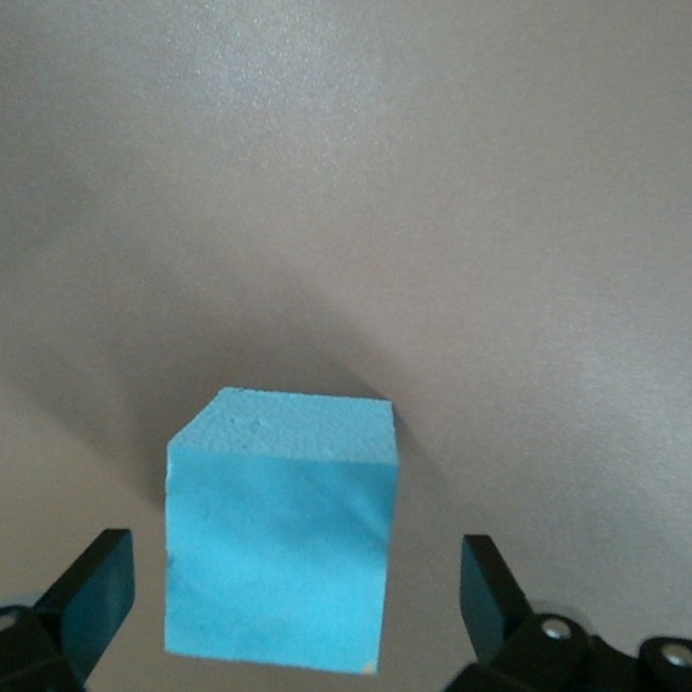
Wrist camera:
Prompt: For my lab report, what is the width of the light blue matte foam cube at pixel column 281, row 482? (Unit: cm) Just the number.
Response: 5.8

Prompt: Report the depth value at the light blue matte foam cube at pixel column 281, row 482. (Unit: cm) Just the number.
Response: 14.0

